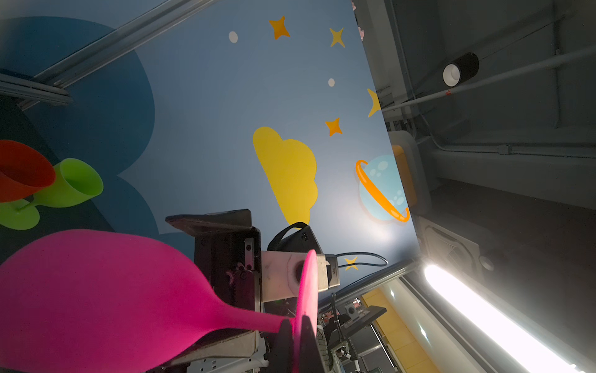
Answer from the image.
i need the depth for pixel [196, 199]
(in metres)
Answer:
0.707m
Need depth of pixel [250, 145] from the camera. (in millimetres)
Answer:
677mm
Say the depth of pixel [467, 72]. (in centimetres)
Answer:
152.6cm
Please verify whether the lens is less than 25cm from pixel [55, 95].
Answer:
no
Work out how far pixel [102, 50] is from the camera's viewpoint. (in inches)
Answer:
21.7in
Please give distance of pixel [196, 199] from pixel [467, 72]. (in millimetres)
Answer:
2002mm
